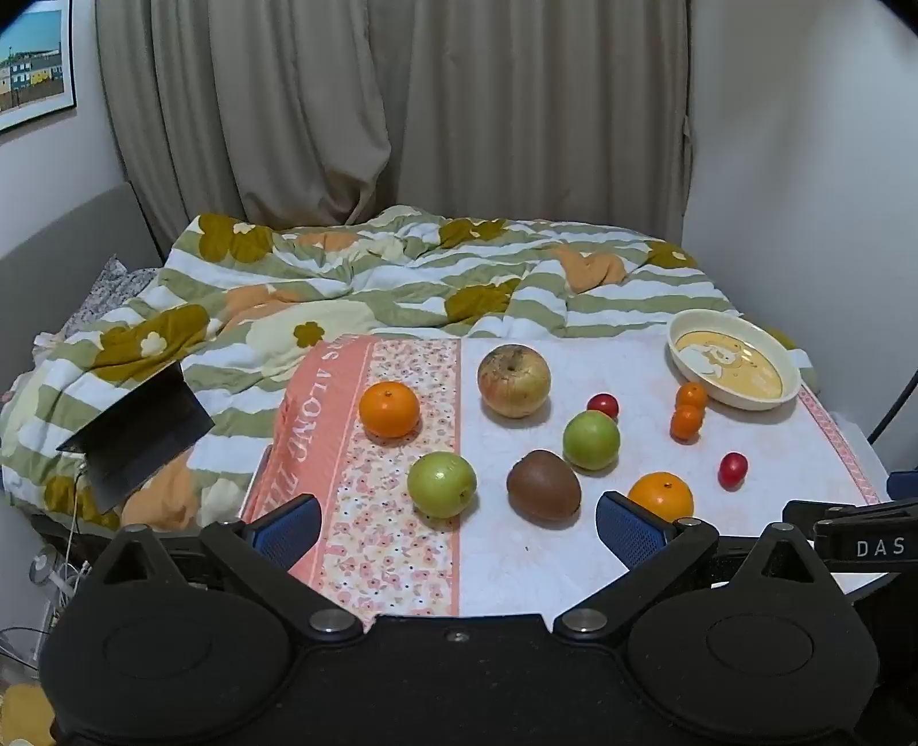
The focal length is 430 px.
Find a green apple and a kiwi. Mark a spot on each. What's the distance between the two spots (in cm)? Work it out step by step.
Green apple: pixel (442, 485), depth ~ 32.4 cm
Kiwi: pixel (543, 485), depth ~ 32.7 cm
Offset in the image plane ~ 7.8 cm
Depth offset = 32.7 - 32.4 = 0.3 cm
Total distance = sqrt(offset in the image plane**2 + depth offset**2) = sqrt(7.8**2 + 0.3**2) = 7.8 cm
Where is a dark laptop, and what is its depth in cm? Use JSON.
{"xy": [138, 442], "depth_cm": 66.7}
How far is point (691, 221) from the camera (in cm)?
131.3
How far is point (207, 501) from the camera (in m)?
0.607
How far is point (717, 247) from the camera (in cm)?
118.7
